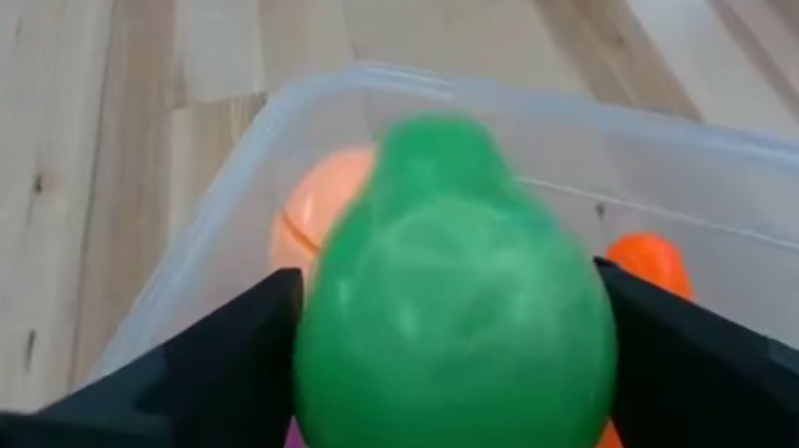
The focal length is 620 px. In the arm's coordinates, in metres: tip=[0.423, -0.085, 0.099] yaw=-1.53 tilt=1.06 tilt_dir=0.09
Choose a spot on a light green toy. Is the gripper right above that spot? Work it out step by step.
Light green toy: pixel (455, 351)
Where the gripper would land: (439, 293)
Offset right in the image ≈ 0.001 m
Offset up in the image ≈ -0.025 m
Image right, in the arm's axes = (cos(yaw), sin(yaw)) = (cos(-1.53), sin(-1.53)) = (0.041, -0.999)
Image up, in the arm's axes = (-sin(yaw), cos(yaw)) = (0.999, 0.041)
Move = offset right × image right + offset up × image up = 0.001 × (0.041, -0.999) + (-0.025) × (0.999, 0.041) = (-0.025, -0.002) m
New position = tip + move = (0.423, -0.085) + (-0.025, -0.002) = (0.398, -0.087) m
Distance to move = √((-0.025)² + (-0.002)²) = 0.025 m
Lined up (within 0.02 m)? 0.025 ≥ 0.02, so no
